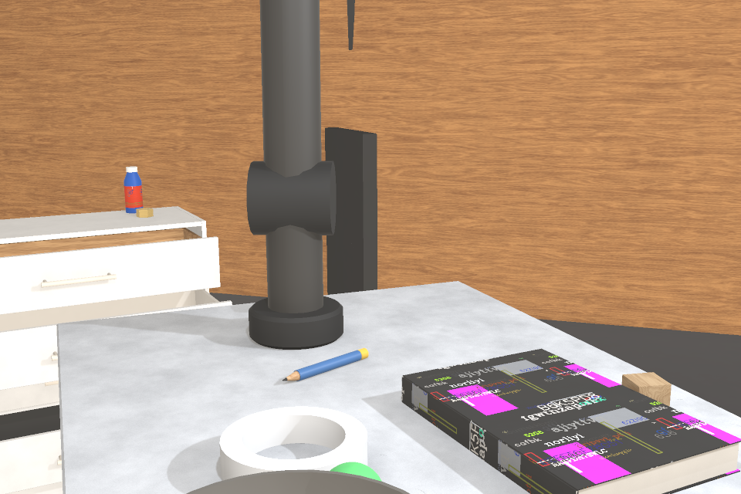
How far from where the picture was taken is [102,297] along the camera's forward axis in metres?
1.82

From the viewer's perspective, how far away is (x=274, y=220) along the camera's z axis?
2.746 feet

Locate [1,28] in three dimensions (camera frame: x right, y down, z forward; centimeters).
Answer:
(-191.3, -113.2, 414.5)

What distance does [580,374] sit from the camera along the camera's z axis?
70.6 cm

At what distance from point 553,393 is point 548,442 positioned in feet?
0.31

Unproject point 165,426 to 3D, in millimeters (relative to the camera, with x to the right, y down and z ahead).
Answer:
(-170, 149, 664)

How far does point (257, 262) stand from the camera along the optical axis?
3971 millimetres

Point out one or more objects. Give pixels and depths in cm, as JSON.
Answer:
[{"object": "book", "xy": [569, 427], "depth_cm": 60.0}]

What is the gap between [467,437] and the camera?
0.62 meters

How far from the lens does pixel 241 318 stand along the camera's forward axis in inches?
38.00

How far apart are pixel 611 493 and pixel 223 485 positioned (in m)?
0.25

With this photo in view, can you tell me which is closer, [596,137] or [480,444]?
[480,444]

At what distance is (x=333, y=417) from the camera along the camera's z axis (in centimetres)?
62.1

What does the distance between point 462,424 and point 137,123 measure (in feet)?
12.12

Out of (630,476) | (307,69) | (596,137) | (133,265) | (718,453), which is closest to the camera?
(630,476)

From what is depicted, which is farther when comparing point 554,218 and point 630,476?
point 554,218

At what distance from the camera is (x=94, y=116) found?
4084mm

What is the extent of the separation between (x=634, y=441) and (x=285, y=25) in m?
0.51
